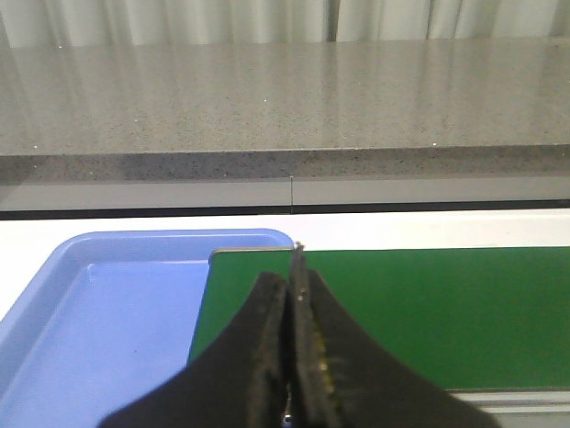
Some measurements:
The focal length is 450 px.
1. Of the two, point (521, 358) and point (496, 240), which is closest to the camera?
point (521, 358)
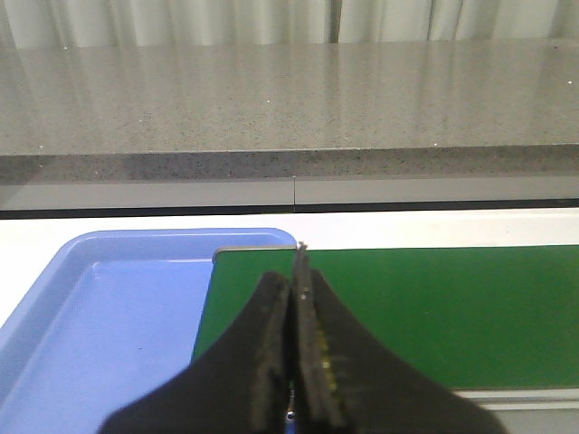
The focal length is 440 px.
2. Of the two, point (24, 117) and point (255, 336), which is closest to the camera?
point (255, 336)
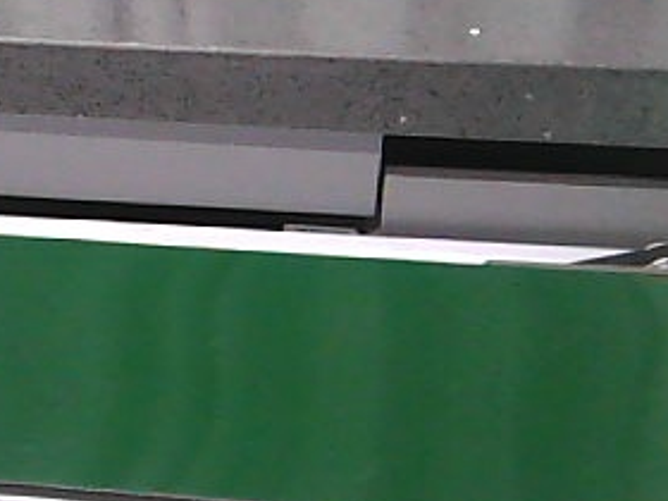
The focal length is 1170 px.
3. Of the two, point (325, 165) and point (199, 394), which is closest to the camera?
point (199, 394)
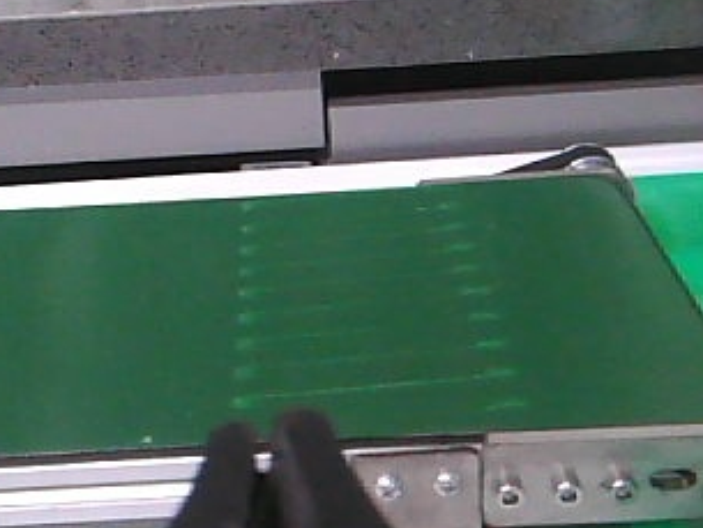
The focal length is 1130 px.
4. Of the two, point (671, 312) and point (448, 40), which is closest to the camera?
point (671, 312)
